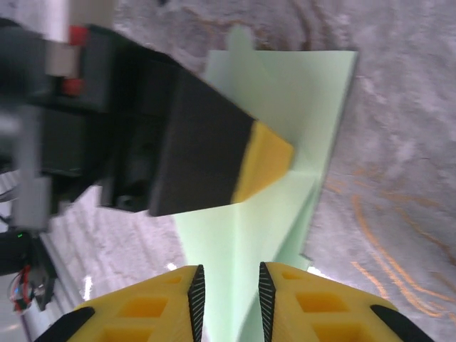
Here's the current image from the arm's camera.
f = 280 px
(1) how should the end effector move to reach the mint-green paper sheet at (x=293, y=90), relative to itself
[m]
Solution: 0.032 to the right, then 0.049 up, then 0.076 forward
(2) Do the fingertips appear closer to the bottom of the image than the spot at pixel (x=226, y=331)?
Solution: no
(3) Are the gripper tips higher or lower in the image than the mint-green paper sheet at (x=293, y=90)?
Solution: lower
